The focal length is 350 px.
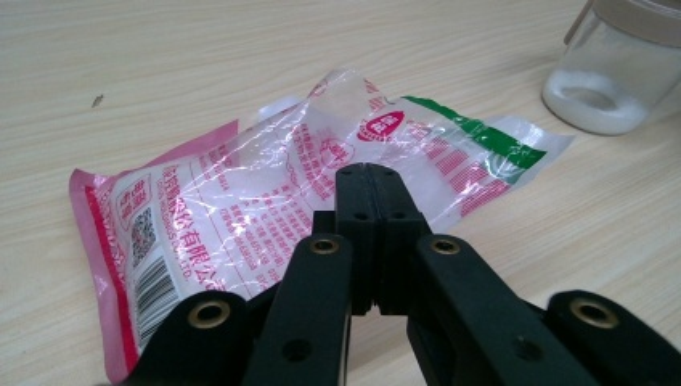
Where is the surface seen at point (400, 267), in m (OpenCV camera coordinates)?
(0.015, 0.018, 0.085)

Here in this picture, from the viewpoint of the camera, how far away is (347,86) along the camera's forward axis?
19.7cm

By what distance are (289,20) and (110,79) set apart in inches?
7.20

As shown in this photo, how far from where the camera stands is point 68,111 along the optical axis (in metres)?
0.255

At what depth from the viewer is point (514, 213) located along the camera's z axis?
8.84 inches

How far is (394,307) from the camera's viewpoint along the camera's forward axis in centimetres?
8.8

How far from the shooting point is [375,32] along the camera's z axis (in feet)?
1.187

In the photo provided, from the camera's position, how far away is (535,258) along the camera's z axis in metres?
0.204

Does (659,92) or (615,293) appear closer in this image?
(615,293)

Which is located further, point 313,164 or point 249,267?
point 313,164

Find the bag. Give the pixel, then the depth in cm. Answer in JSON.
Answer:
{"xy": [265, 184], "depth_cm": 16.6}

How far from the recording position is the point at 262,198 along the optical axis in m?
0.163

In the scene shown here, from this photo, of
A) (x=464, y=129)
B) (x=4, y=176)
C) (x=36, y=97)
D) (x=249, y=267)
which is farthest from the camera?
(x=36, y=97)

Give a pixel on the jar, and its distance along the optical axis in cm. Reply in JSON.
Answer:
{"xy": [615, 73], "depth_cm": 24.8}

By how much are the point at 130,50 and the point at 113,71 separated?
3.4 cm

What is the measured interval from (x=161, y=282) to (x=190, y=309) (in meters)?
0.093

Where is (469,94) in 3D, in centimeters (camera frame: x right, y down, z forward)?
(11.3, -8.7, 30.5)

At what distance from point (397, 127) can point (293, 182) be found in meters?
0.065

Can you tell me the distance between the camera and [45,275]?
0.177m
